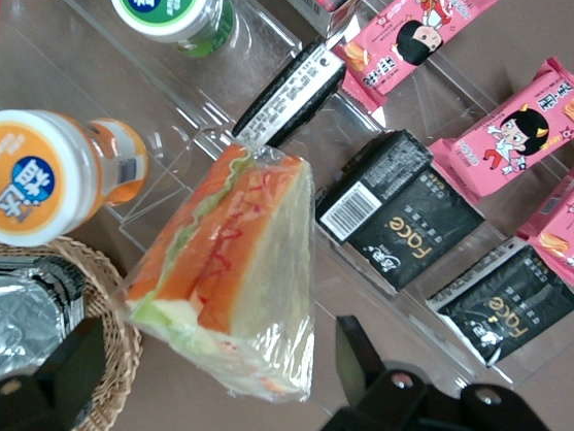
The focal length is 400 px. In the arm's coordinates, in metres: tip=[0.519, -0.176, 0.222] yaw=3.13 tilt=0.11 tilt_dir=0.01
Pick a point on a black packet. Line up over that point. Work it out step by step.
Black packet: pixel (510, 304)
Going straight down, the gripper lands at: (223, 320)
Gap right in the image: about 0.164 m
Gap up in the image: about -0.041 m (measured in the arm's xy plane; from this camera angle, the point appears above the landing spot)
Image right, in the arm's axes = (cos(yaw), sin(yaw)) = (cos(3.13), sin(3.13)) = (-1.000, 0.012)
Image up, in the arm's axes = (-sin(yaw), cos(yaw)) = (-0.012, -1.000)
Move = gap right * image right + gap up * image up = 0.164 * (-1.000, 0.012) + (-0.041) * (-0.012, -1.000) = (-0.164, 0.043) m
Target = tip + move = (0.519, -0.176) + (-0.164, 0.043) = (0.355, -0.133) m
Length of the move = sqrt((-0.164)^2 + 0.043^2) = 0.170 m
Already lined up (within 0.02 m)? 0.170 >= 0.02, so no
